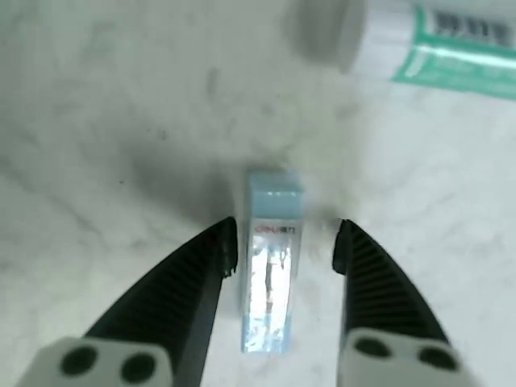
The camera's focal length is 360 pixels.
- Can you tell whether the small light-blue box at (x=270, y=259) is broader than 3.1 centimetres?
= No.
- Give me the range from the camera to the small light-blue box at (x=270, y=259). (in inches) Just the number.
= 4.8
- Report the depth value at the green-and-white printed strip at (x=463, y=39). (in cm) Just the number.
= 10.4
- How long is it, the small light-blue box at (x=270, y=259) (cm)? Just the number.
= 6.7
